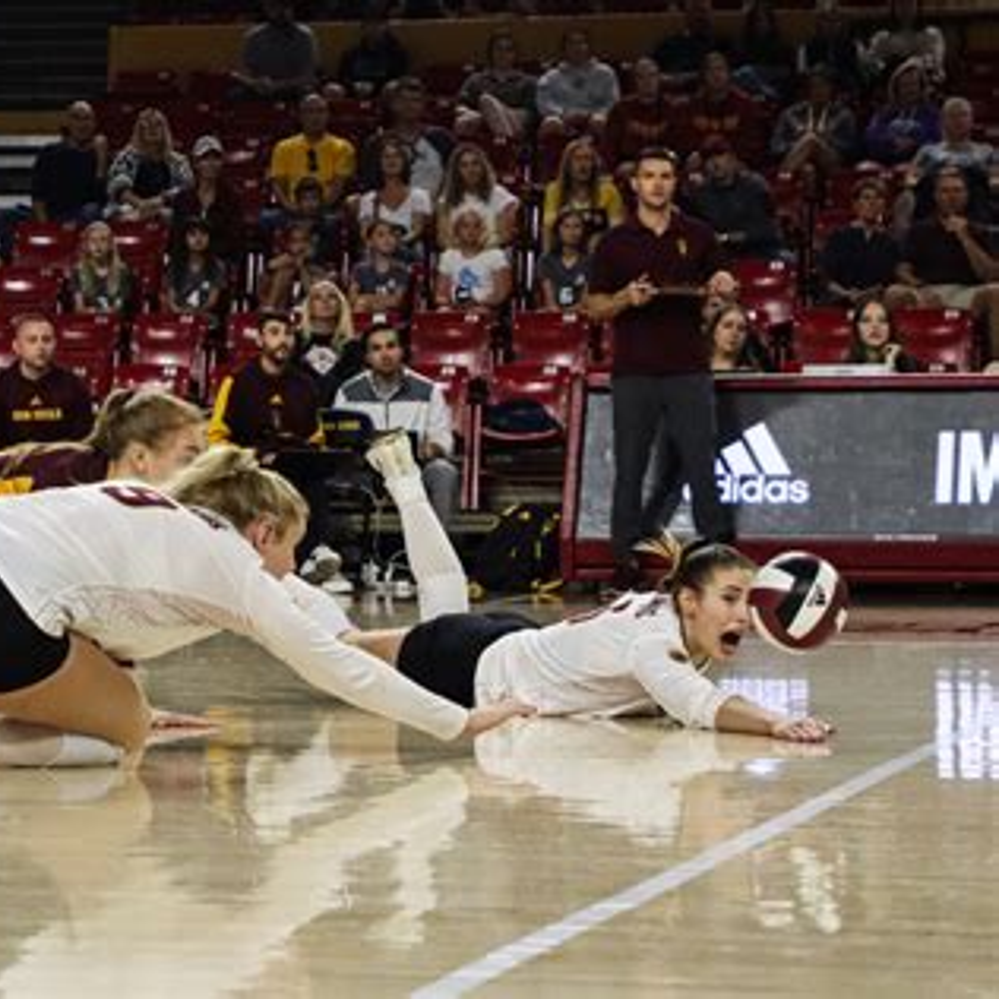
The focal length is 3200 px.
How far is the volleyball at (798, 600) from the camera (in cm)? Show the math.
Edge pixels: (798, 550), (798, 651)
Real span ≈ 28.4 cm
Span in the image = 651 − 550 = 101 px
Depth = focal length × real span ÷ span in the image = 3200 × 28.4 ÷ 101 = 899.8 cm
